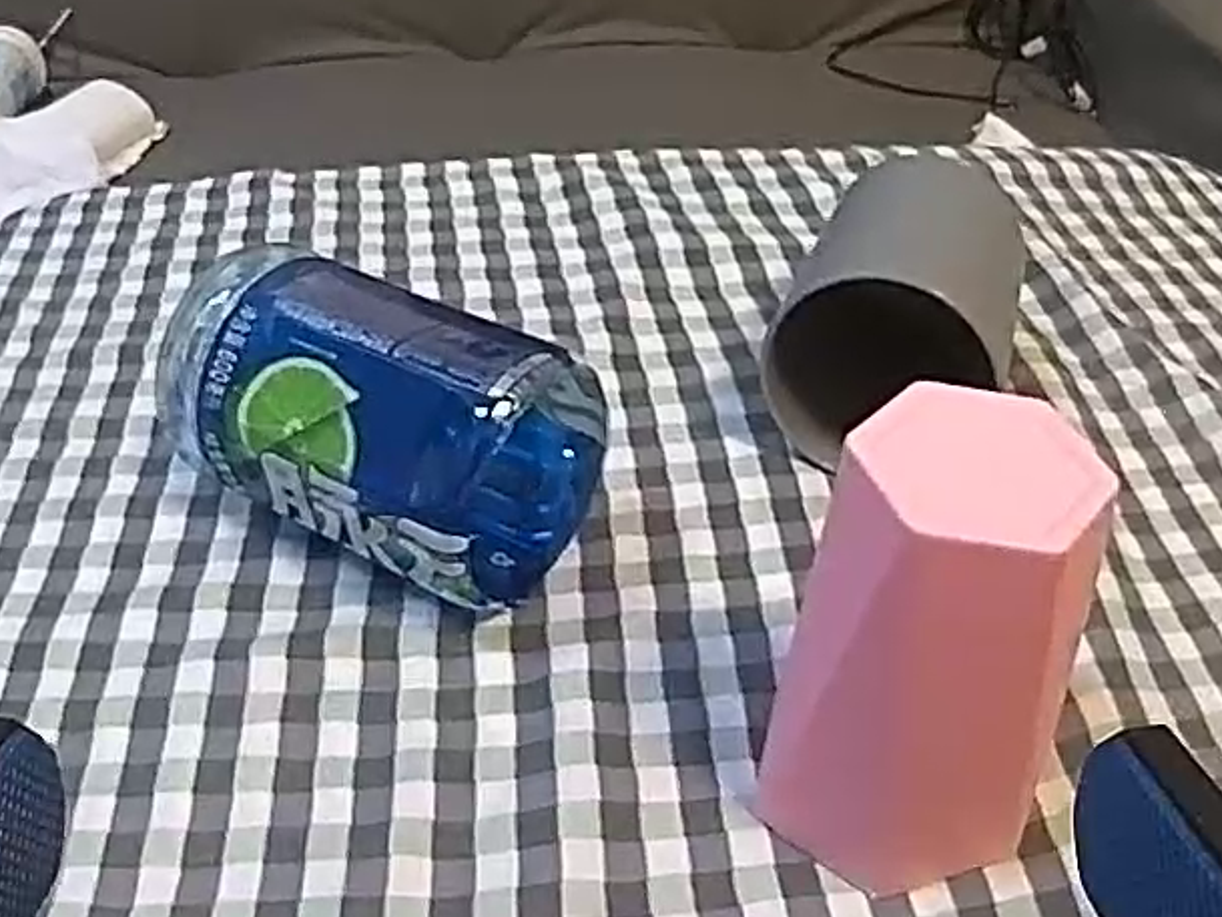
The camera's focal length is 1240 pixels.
Query: To move the view from the blue plastic bottle at (394, 428) over to the pink hexagonal cup, should the camera pan right or left?
Result: right
Query: To line the pink hexagonal cup up vertically with the blue plastic bottle at (394, 428) in the picture, must the pink hexagonal cup slide to the right?
Result: no
Query: If this photo were flipped upside down, would the blue plastic bottle at (394, 428) appear above the pink hexagonal cup?
Result: no
